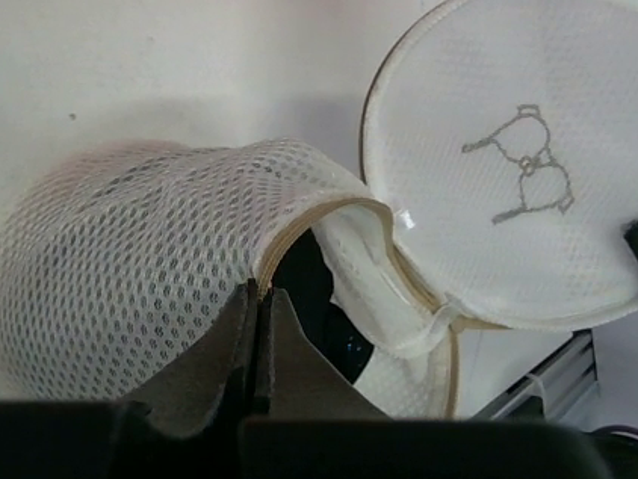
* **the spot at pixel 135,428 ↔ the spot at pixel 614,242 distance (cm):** 28
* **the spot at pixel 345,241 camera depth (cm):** 25
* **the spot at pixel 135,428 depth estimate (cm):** 4
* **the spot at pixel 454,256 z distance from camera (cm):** 29
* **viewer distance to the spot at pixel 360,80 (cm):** 44
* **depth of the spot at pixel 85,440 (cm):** 3
